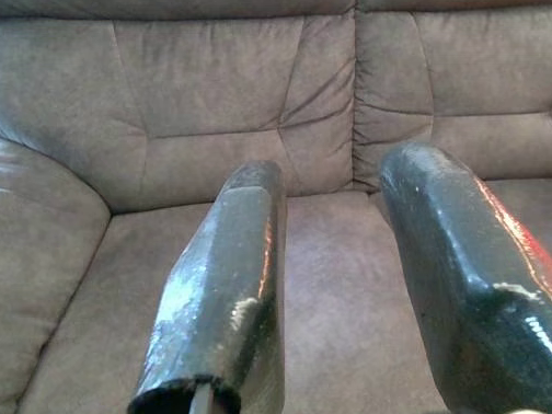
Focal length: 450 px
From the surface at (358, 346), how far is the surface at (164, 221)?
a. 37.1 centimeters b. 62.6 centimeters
a. 37.1 centimeters
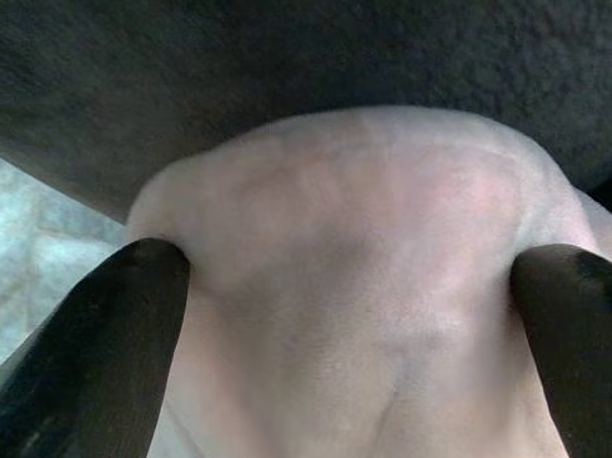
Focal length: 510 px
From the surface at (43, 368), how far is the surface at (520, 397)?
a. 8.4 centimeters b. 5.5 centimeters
a. 8.4 centimeters
